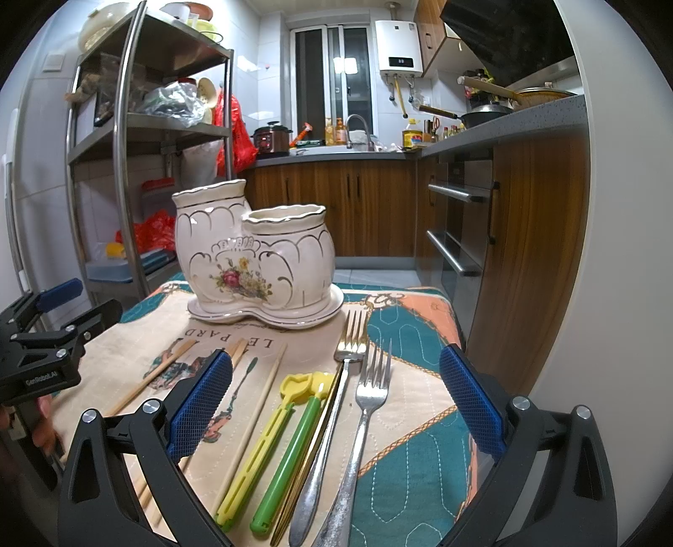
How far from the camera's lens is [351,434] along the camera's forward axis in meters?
0.145

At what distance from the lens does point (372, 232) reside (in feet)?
5.474

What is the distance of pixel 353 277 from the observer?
5.504 ft

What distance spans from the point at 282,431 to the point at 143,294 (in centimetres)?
58.5

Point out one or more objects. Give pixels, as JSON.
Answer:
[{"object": "white water heater", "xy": [398, 53]}]

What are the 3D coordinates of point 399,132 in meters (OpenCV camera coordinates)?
(0.505, -1.180, 1.828)

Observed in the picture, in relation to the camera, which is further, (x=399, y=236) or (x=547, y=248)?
(x=399, y=236)

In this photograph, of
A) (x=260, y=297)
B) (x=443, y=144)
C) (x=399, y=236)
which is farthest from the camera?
(x=399, y=236)

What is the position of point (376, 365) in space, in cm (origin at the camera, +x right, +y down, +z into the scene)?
(3.3, 7.3, 20.7)

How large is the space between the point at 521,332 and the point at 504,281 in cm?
12.8

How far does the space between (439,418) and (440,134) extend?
1.976 meters

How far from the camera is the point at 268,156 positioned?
162.2 cm

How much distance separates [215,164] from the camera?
1.046 meters

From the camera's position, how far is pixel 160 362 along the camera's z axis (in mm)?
205

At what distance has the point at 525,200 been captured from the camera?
0.377 metres

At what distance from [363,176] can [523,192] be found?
1.260 meters

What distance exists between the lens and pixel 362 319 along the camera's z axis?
0.909 feet

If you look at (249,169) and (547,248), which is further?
(249,169)
